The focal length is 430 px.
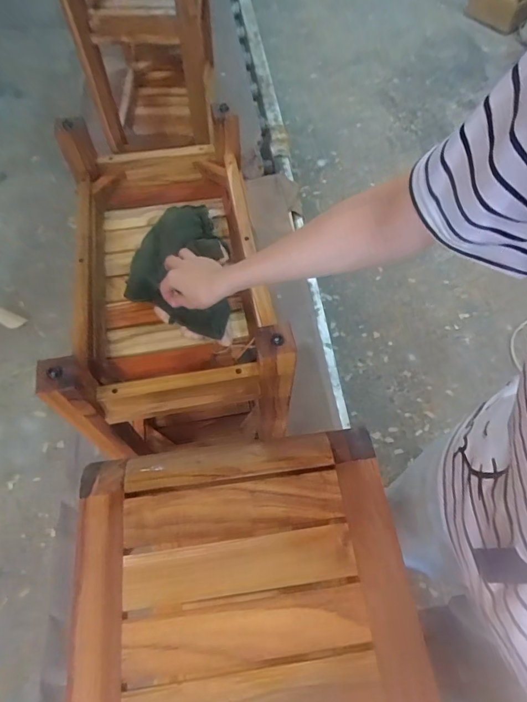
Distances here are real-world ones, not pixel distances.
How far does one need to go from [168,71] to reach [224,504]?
164.5 cm

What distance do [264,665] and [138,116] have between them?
1.57m

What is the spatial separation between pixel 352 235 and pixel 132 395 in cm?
35.2

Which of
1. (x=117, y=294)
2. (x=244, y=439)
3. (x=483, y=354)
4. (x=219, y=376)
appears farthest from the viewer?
(x=483, y=354)

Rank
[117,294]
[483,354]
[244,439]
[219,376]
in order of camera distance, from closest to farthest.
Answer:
[219,376], [117,294], [244,439], [483,354]

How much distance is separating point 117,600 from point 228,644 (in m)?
0.11

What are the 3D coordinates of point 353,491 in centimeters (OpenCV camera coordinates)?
(9.0, 14.0, 43.3)

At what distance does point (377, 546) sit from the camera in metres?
0.41

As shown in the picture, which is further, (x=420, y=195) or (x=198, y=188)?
(x=198, y=188)

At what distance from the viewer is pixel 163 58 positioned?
1567mm

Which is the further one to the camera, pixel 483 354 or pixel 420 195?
pixel 483 354

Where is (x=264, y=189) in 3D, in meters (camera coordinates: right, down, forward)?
(0.003, -0.493, 1.322)

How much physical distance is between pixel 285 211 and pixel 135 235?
27.09 inches

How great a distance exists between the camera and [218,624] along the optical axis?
0.38 meters

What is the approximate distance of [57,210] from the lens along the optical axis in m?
1.82

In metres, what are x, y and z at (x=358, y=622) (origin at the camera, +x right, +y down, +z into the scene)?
(0.083, 0.238, 0.380)

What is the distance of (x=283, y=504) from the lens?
427 millimetres

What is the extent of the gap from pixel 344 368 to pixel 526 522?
3.976ft

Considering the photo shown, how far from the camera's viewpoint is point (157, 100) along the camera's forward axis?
1.49 m

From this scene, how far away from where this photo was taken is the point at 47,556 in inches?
46.30

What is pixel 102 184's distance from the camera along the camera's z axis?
2.584 feet

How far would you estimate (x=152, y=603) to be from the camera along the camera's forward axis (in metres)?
0.39

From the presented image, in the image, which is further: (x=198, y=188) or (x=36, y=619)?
(x=36, y=619)
